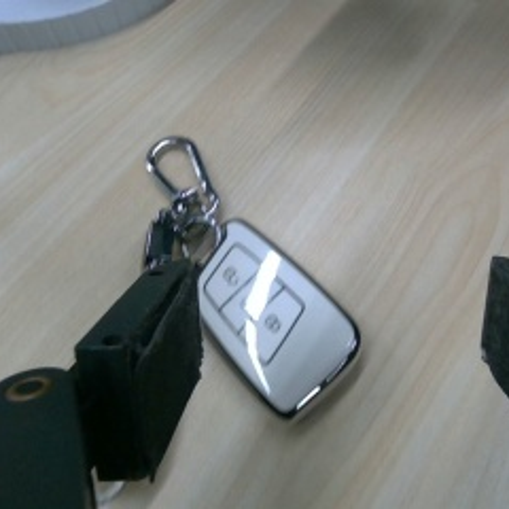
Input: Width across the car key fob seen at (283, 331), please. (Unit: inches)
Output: About 1.4 in, judging by the image.
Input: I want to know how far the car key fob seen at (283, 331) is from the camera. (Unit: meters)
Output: Estimated at 0.148 m.
